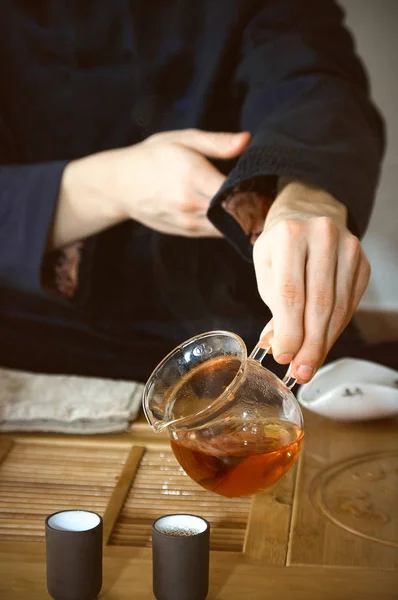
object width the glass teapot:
4 in
